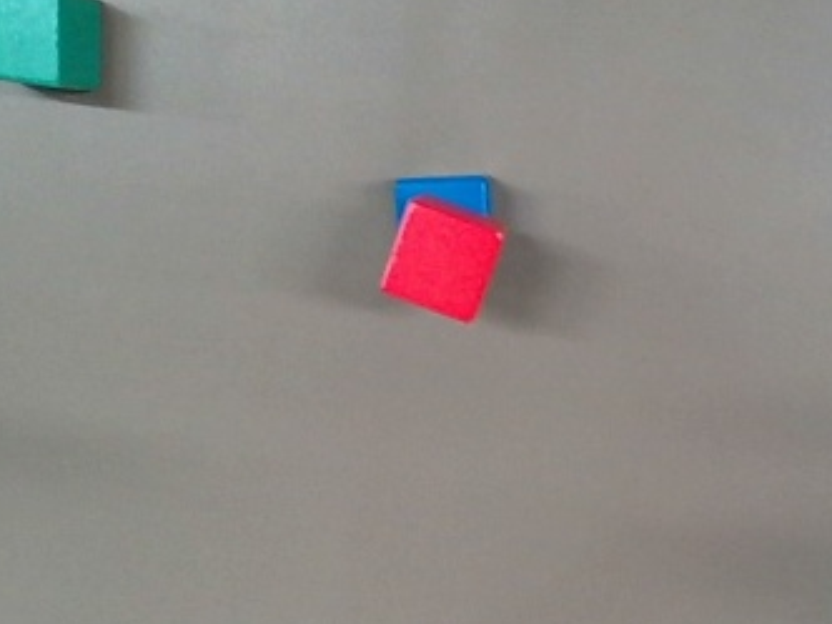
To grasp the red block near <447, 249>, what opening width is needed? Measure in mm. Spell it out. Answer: forty-nine millimetres
